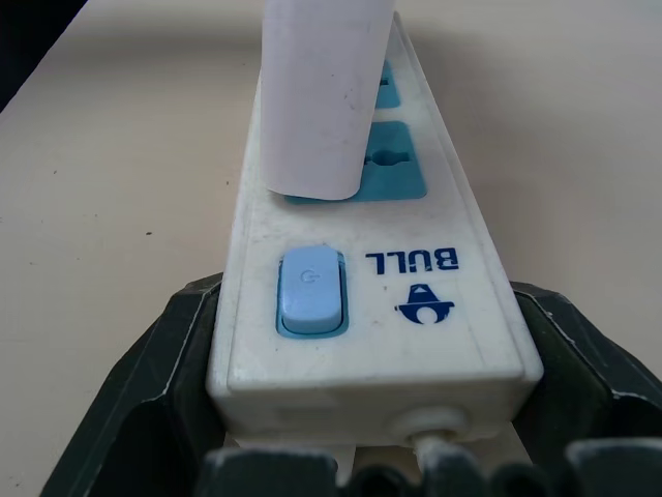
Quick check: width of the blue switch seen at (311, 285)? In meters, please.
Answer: 0.011 m
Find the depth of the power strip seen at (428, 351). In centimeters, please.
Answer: 6.6 cm
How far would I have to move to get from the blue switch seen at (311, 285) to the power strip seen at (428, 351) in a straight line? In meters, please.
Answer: 0.023 m
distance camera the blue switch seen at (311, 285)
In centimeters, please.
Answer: 7.3 cm
